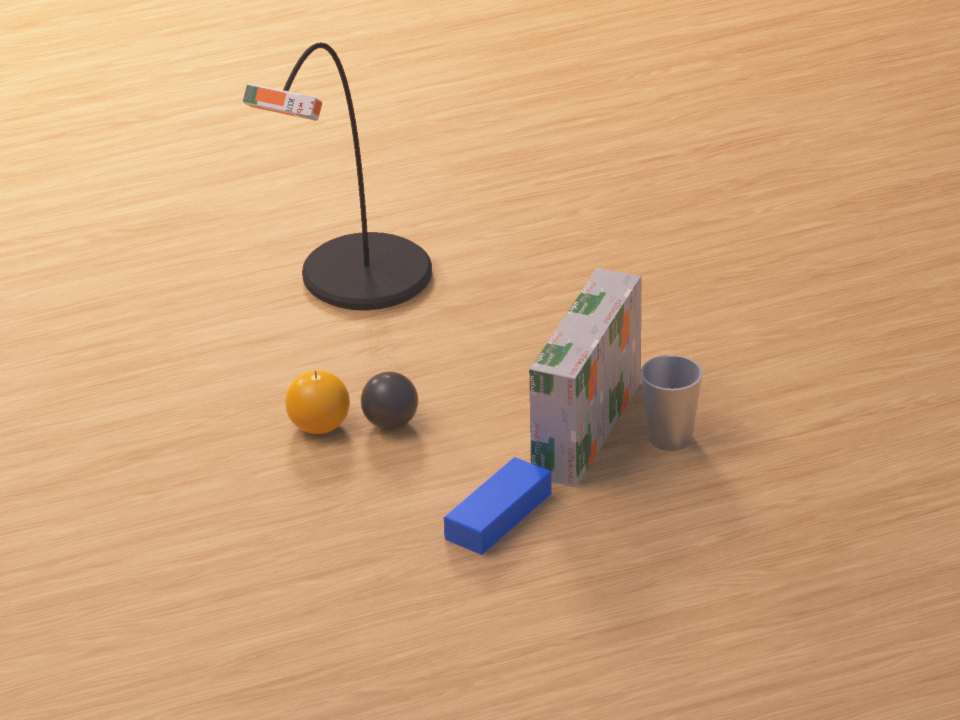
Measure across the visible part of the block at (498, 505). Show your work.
Real size: about 6.2 cm
Edges: (481, 486), (515, 525)
Apparent size = sqrt((515 - 481)^2 + (525 - 486)^2) = 52 px
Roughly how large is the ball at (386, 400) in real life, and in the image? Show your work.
Real size: about 6.8 cm
Edges: (361, 403), (417, 397)
Apparent size = sqrt((417 - 361)^2 + (403 - 397)^2) = 56 px
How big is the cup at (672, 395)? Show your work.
Real size: about 11.3 cm
Edges: (672, 355), (672, 450)
Apparent size = 450 - 355 = 95 px
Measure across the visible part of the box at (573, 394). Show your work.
Real size: about 26.4 cm
Edges: (531, 463), (641, 284)
Apparent size = sqrt((641 - 531)^2 + (463 - 284)^2) = 210 px
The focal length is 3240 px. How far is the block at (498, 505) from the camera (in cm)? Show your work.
Depth = focal length * real size / apparent size = 3240 * 6.2 / 52 = 386.3 cm
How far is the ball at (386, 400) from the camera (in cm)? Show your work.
Depth = focal length * real size / apparent size = 3240 * 6.8 / 56 = 393.4 cm
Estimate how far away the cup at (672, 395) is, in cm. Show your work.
Depth = focal length * real size / apparent size = 3240 * 11.3 / 95 = 385.4 cm
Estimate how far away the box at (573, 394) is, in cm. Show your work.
Depth = focal length * real size / apparent size = 3240 * 26.4 / 210 = 407.3 cm
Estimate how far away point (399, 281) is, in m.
4.155
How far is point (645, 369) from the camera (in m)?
3.851
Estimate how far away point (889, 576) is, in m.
3.666
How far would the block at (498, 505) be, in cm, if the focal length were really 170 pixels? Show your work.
Depth = focal length * real size / apparent size = 170 * 6.2 / 52 = 20.3 cm
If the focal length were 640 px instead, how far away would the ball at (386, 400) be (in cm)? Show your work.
Depth = focal length * real size / apparent size = 640 * 6.8 / 56 = 77.7 cm
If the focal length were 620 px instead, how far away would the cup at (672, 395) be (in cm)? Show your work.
Depth = focal length * real size / apparent size = 620 * 11.3 / 95 = 73.7 cm
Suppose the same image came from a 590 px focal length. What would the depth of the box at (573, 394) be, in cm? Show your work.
Depth = focal length * real size / apparent size = 590 * 26.4 / 210 = 74.2 cm
